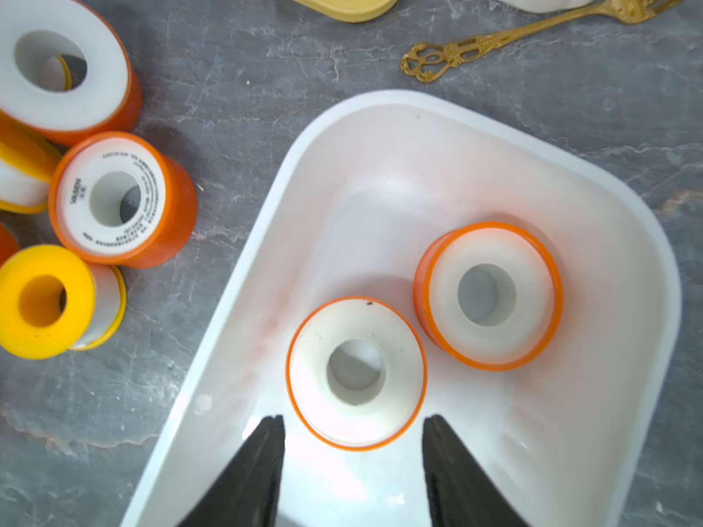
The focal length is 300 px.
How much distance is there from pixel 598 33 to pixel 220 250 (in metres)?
0.275

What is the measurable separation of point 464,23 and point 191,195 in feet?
0.670

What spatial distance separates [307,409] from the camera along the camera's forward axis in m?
0.147

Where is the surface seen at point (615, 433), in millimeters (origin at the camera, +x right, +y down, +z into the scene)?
(100, 60, 111)

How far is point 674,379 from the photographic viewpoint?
0.556 feet

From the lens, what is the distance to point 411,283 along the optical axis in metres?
0.174

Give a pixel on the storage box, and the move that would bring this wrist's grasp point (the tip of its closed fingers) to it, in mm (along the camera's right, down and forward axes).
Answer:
(395, 98), offset (17, -114, 27)

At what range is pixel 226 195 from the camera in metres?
0.189

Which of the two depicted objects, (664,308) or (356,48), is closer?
(664,308)

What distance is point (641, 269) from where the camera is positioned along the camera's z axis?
11.7 cm

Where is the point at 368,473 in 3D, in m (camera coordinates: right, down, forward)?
(0.010, 0.112, 0.169)

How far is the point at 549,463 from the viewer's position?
0.132m

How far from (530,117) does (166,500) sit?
269mm

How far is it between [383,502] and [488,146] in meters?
0.182

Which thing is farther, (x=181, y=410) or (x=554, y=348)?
(x=554, y=348)

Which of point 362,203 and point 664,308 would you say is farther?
point 362,203

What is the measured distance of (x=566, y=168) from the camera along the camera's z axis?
118 mm

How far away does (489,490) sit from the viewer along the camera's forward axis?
0.063 m
